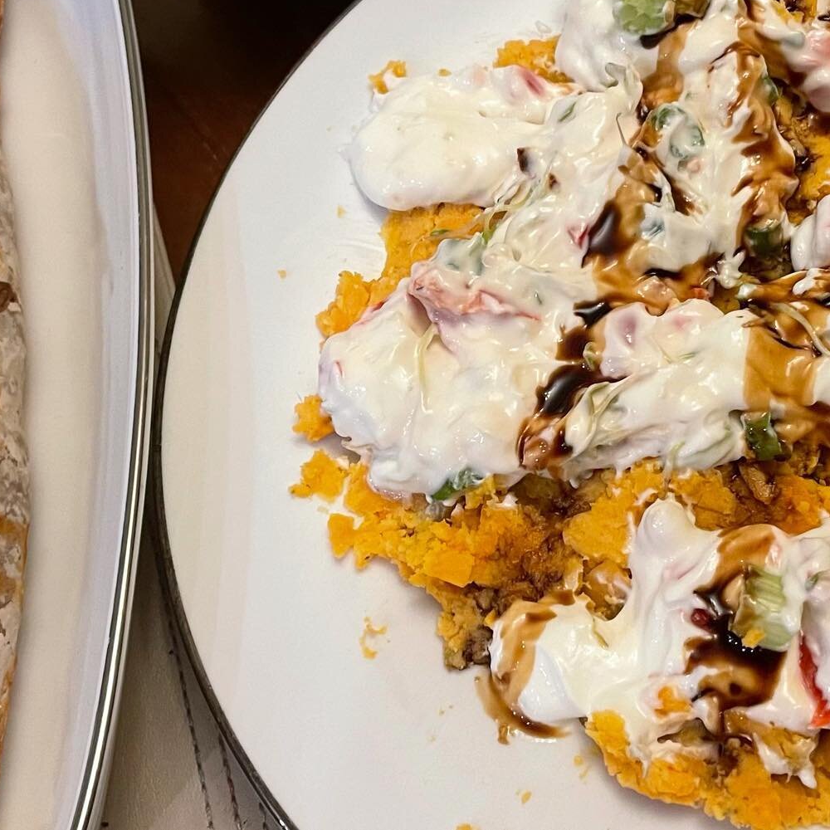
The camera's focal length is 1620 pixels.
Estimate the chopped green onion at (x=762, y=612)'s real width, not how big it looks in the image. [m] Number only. 0.012
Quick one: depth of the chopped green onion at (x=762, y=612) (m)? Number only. 0.372
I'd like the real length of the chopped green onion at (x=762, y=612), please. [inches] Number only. 0.7
